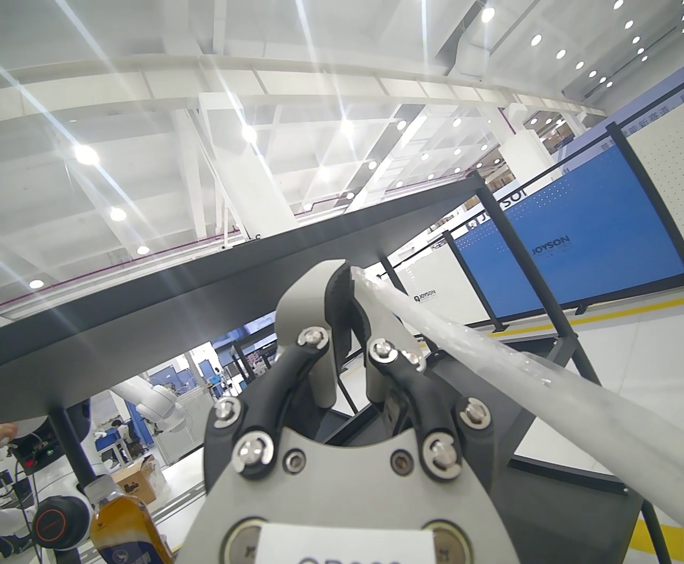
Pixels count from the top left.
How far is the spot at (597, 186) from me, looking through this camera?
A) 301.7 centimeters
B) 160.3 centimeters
B) 160.3 centimeters
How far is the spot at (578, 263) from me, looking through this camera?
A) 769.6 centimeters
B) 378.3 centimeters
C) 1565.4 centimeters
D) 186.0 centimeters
D) 186.0 centimeters
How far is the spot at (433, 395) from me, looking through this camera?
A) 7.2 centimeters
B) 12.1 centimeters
A) 7.2 centimeters
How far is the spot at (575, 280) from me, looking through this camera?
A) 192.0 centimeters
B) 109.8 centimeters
A) 192.0 centimeters
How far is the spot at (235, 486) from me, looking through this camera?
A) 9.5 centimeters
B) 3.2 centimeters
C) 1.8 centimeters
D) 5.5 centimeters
D) 5.5 centimeters
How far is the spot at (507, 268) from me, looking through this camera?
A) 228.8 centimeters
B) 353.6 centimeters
A) 228.8 centimeters
